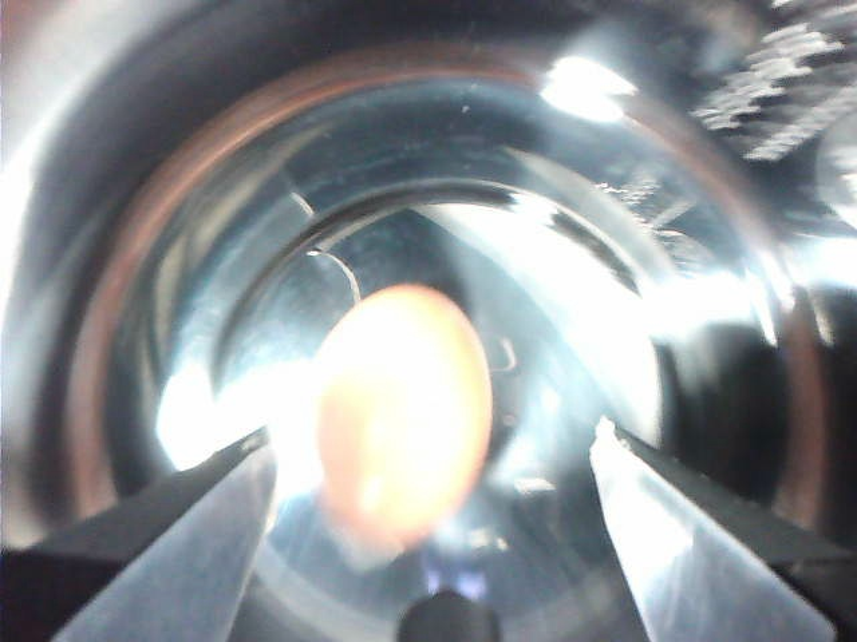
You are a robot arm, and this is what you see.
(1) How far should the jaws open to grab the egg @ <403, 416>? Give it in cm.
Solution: Roughly 3.6 centimeters.
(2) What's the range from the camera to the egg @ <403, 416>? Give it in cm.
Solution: Depth: 12.1 centimeters.
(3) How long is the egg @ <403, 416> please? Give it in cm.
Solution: Around 5.4 centimeters, longest side.
